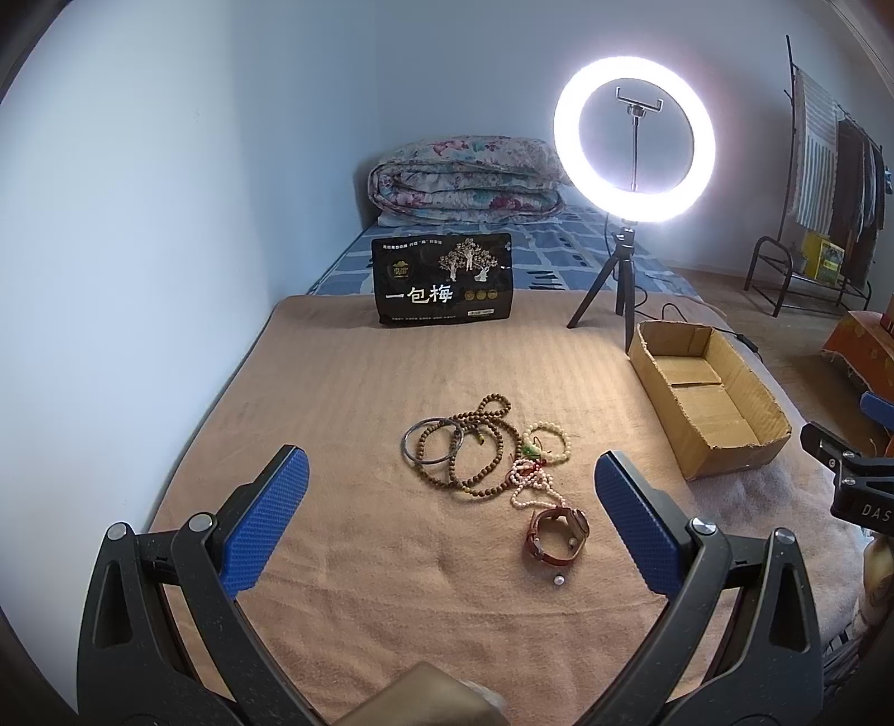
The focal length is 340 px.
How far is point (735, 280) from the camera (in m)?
1.600
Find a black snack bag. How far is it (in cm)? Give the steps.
Position in the image: (433, 278)
Edge pixels: (373, 282), (512, 276)
Size in pixels = sqrt((512 - 373)^2 + (282 - 276)^2) = 139 px
True size: about 23.5 cm
Distance from the camera = focal length * true size / size in pixels = 340 * 23.5 / 139 = 57.5 cm
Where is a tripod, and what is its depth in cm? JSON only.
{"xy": [622, 258], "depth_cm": 49.2}
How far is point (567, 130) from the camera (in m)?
0.389
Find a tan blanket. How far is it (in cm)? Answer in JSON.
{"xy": [386, 573], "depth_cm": 26.2}
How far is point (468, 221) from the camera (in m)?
1.193
